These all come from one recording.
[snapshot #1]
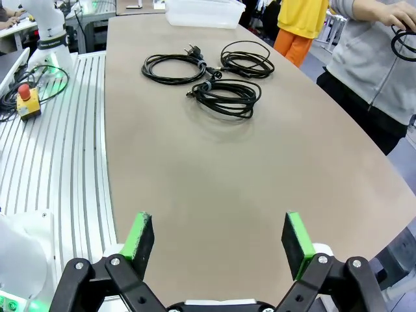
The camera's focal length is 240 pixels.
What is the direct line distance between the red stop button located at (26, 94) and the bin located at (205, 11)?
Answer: 0.708 metres
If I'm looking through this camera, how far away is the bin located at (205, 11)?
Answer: 0.795 metres
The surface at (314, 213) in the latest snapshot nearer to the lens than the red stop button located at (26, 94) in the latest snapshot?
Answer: yes
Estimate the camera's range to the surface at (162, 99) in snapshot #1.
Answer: 0.466 metres
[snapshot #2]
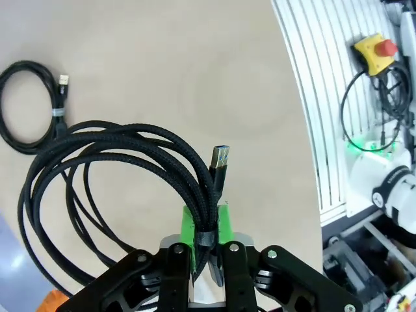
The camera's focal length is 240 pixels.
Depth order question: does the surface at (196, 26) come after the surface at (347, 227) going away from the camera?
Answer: no
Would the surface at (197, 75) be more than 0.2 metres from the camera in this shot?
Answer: yes
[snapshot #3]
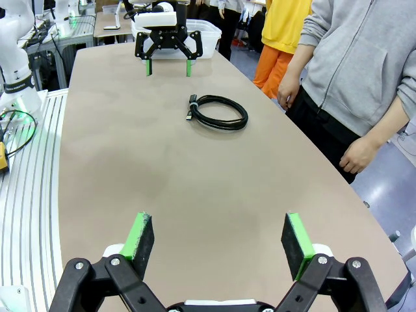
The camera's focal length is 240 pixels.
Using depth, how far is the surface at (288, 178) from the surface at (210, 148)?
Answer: 0.176 metres
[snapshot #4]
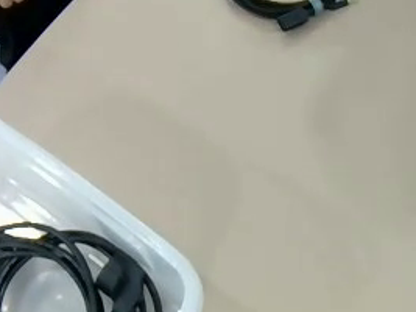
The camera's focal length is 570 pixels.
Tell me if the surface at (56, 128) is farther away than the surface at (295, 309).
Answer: yes
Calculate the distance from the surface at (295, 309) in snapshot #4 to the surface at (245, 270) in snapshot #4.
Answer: 0.056 metres
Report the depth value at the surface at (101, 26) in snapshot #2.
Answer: 0.257 metres
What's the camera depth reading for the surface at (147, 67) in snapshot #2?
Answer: 0.286 metres
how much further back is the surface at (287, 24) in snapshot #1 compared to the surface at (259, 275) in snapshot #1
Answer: 1.352 metres
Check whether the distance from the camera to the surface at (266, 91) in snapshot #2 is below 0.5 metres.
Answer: yes
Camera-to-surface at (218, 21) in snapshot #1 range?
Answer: 0.844 metres
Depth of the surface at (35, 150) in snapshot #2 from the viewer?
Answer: 0.295 metres
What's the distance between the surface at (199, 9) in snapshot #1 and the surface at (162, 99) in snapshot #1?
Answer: 0.560 metres
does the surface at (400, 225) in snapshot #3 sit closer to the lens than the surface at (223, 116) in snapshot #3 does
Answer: no
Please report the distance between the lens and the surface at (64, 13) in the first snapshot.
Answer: 1.421 metres
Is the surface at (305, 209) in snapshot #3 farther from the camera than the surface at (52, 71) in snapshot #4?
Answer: no
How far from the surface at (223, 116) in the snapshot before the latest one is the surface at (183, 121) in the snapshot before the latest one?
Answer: 0.105 metres
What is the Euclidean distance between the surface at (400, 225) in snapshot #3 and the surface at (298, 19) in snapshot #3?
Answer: 1.891 metres
